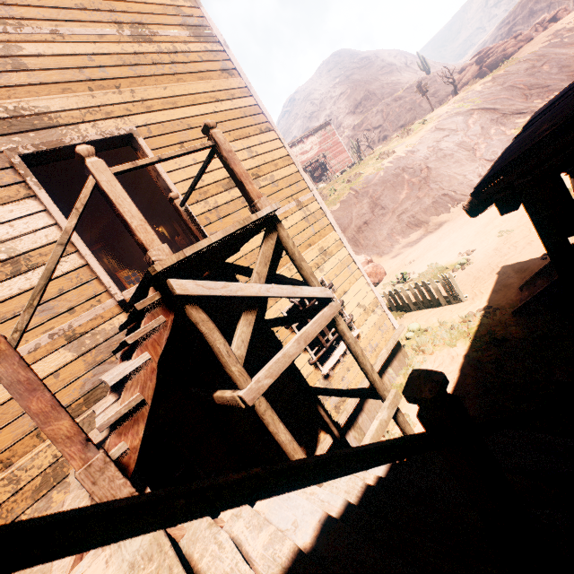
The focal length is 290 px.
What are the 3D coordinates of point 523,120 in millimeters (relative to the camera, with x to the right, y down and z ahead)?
(16404, -11548, 19922)

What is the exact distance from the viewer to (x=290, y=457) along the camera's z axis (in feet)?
9.15

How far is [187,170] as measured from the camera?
511 centimetres

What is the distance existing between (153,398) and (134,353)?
6.38ft

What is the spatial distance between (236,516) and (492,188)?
3719mm

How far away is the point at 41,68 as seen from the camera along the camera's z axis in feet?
13.7

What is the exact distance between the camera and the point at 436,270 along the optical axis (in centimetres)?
1166

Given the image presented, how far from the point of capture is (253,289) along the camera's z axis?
114 inches

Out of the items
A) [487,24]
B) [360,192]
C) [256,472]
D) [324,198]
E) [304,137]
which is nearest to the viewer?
[256,472]

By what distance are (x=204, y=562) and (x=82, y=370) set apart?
296 centimetres

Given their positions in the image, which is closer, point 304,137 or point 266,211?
point 266,211

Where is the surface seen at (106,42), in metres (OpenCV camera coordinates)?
(-3.05, -4.12, 4.84)

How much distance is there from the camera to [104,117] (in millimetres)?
4496

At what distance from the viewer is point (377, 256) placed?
63.2ft

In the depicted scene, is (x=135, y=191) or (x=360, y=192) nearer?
(x=135, y=191)

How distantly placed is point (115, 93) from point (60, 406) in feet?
16.4

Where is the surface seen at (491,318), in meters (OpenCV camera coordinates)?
(5.09, 0.79, 7.16)

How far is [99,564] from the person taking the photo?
5.79 ft

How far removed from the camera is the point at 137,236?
2482 millimetres

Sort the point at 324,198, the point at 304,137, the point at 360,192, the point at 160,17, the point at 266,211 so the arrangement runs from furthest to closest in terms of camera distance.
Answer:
the point at 304,137 → the point at 324,198 → the point at 360,192 → the point at 160,17 → the point at 266,211

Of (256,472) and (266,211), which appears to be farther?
(266,211)

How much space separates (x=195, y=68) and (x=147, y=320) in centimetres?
574

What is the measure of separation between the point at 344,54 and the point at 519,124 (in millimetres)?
71705
